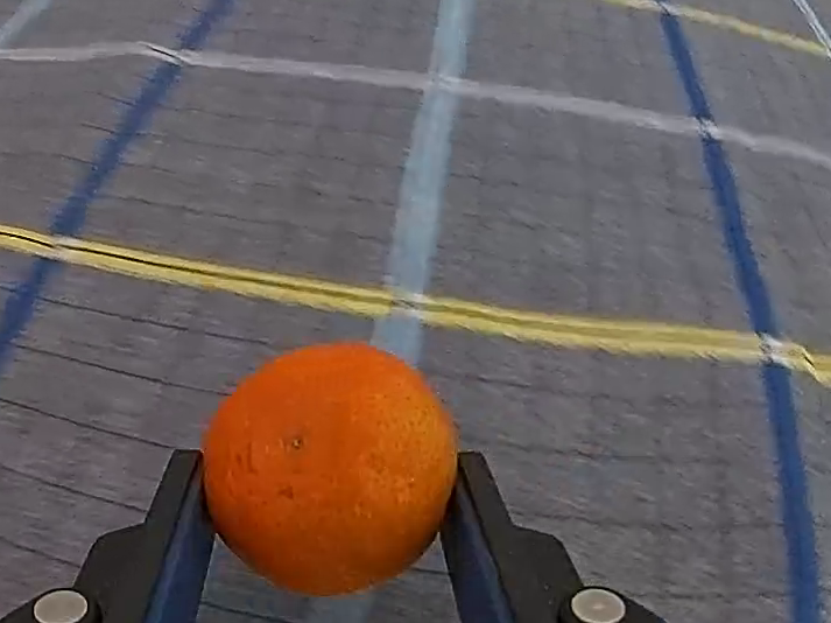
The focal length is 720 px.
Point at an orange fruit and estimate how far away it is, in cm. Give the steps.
Location: (332, 452)
Opposite edges: (230, 547), (431, 391)
Size in pixels = sqrt((431 - 230)^2 + (547 - 391)^2) = 254 px
Actual size ≈ 3.8 cm
Depth = focal length * actual size / size in pixels = 720 * 3.8 / 254 = 10.8 cm
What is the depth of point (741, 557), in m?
0.137
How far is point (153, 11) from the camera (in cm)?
30.6
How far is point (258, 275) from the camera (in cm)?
19.8
